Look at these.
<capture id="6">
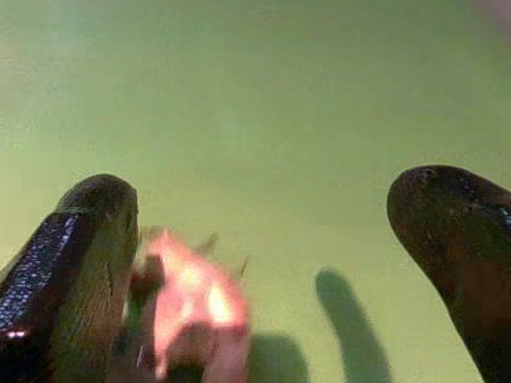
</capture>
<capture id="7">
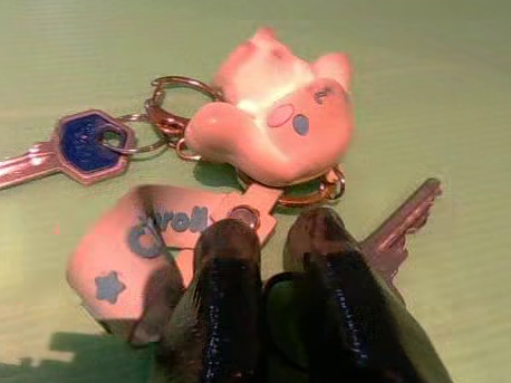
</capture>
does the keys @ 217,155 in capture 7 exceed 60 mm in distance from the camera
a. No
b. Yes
b. Yes

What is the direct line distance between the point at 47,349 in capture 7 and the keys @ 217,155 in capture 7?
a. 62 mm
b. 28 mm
a. 62 mm

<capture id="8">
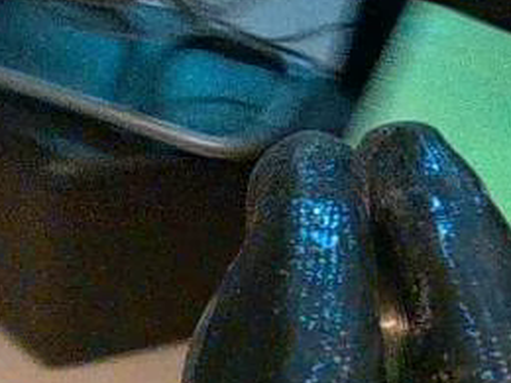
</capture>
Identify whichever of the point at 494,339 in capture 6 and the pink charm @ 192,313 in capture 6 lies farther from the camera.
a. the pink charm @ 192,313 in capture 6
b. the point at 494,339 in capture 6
a. the pink charm @ 192,313 in capture 6

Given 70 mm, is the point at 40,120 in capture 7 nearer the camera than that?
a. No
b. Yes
a. No

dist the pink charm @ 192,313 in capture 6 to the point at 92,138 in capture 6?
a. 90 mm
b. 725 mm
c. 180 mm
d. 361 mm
a. 90 mm

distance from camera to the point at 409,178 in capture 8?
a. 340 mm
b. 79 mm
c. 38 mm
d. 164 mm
b. 79 mm

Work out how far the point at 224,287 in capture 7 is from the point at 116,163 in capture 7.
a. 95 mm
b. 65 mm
b. 65 mm

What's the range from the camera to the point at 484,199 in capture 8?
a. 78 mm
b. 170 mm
a. 78 mm

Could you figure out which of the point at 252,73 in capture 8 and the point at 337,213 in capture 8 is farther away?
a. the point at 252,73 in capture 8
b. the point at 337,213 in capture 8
a. the point at 252,73 in capture 8

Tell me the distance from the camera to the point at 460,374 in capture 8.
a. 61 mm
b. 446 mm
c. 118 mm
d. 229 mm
a. 61 mm

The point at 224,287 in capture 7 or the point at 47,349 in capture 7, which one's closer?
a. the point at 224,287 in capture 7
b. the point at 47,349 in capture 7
a. the point at 224,287 in capture 7

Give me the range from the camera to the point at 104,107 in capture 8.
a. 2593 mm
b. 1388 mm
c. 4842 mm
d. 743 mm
d. 743 mm

